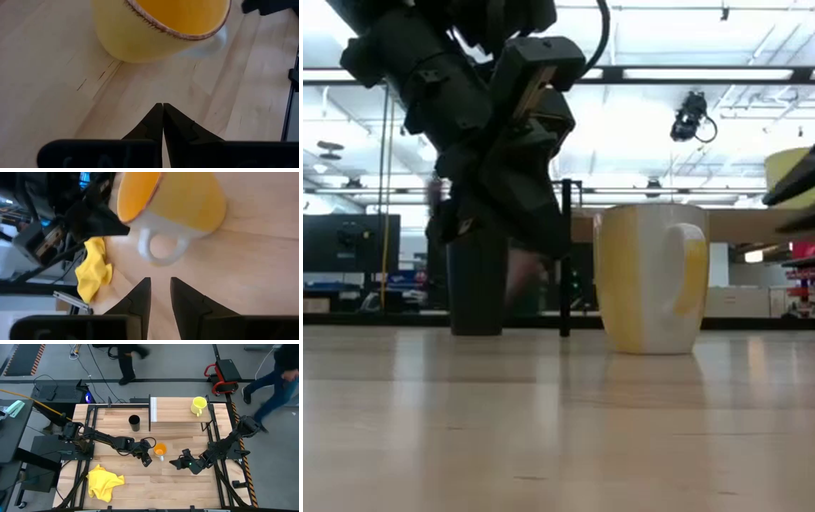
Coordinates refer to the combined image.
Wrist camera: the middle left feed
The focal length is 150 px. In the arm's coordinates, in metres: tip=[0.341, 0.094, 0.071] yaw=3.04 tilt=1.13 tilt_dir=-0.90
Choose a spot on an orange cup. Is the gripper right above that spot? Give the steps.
Orange cup: pixel (182, 200)
Where the gripper would land: (228, 291)
Gap right in the image ~ 0.018 m, ignoring height (the point only appears left of the landing spot because of the viewpoint)
Gap up in the image ~ 0.064 m
Image right, in the arm's axes = (cos(yaw), sin(yaw)) = (cos(3.04), sin(3.04)) = (-0.995, 0.101)
Image up, in the arm's axes = (-sin(yaw), cos(yaw)) = (-0.101, -0.995)
Move = gap right * image right + gap up * image up = 0.018 * (-0.995, 0.101) + 0.064 * (-0.101, -0.995) = (-0.024, -0.062) m
Goal = tip + move = (0.341, 0.094) + (-0.024, -0.062) = (0.317, 0.032) m
Distance to move = sqrt((-0.024)**2 + (-0.062)**2) = 0.066 m
Lined up (within 0.02 m)? 0.066 >= 0.02, so no
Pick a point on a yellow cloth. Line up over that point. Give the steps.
Yellow cloth: pixel (93, 272)
Where the gripper would land: (228, 291)
Gap right in the image ~ -0.339 m
Gap up in the image ~ 0.078 m
Image right, in the arm's axes = (cos(yaw), sin(yaw)) = (cos(3.04), sin(3.04)) = (-0.995, 0.101)
Image up, in the arm's axes = (-sin(yaw), cos(yaw)) = (-0.101, -0.995)
Move = gap right * image right + gap up * image up = -0.339 * (-0.995, 0.101) + 0.078 * (-0.101, -0.995) = (0.329, -0.112) m
Goal = tip + move = (0.341, 0.094) + (0.329, -0.112) = (0.670, -0.018) m
Distance to move = sqrt(0.329**2 + (-0.112)**2) = 0.348 m
Lined up to begin with (within 0.02 m)? 0.348 >= 0.02, so no
